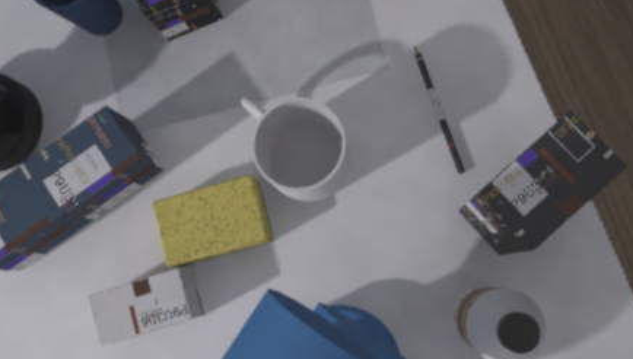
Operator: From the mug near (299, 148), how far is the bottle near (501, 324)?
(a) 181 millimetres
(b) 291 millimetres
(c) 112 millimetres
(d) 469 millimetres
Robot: (b)
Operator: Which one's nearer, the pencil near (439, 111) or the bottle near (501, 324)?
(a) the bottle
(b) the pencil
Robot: (a)
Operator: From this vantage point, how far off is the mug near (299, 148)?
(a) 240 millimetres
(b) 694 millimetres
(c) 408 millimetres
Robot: (b)
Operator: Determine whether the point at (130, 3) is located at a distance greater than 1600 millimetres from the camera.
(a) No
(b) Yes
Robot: (a)
